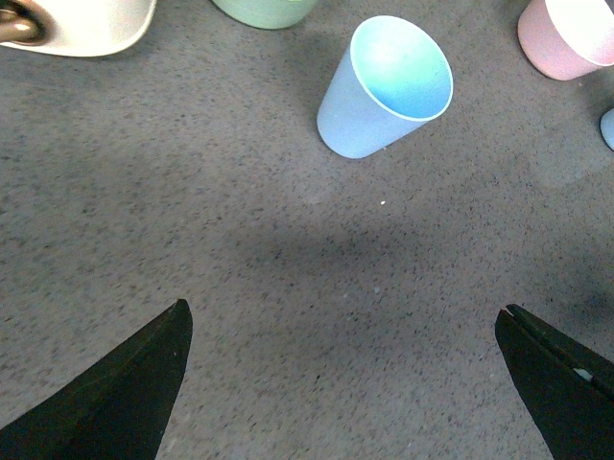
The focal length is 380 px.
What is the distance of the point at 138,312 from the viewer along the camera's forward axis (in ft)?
0.74

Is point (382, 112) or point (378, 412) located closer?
point (382, 112)

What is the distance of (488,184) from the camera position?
1.182ft

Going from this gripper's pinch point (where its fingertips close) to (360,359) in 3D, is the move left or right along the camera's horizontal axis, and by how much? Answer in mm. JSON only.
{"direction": "right", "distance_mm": 29}

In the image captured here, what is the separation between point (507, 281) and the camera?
336 millimetres

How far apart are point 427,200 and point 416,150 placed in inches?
1.86

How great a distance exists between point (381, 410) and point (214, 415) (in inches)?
4.45

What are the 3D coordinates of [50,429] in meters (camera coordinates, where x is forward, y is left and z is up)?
(0.059, 0.040, -0.030)

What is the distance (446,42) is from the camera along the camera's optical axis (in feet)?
1.30

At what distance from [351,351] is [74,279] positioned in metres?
0.18

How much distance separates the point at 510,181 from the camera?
0.37m

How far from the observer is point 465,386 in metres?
0.29

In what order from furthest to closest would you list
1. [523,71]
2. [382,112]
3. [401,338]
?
[523,71], [401,338], [382,112]

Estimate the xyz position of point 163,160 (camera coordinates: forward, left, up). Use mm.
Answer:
(255, 96, 50)

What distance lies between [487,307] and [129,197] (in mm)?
287

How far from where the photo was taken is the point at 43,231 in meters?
0.22

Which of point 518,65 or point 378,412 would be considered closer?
point 378,412

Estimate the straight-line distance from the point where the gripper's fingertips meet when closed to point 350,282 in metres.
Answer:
0.18

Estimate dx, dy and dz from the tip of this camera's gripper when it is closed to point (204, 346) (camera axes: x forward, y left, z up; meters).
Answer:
(0.132, 0.071, -0.047)

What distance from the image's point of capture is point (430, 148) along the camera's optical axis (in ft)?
1.14

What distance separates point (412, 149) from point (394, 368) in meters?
0.19

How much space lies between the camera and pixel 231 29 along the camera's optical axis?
0.994ft

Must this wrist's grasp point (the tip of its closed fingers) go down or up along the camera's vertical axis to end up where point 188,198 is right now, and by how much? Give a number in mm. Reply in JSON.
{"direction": "up", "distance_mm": 46}

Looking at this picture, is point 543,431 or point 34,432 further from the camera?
point 543,431

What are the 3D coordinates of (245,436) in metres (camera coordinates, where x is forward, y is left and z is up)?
(0.228, 0.037, -0.121)

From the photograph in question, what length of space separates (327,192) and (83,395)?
244mm

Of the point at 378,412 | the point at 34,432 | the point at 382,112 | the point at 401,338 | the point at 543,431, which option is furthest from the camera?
the point at 401,338
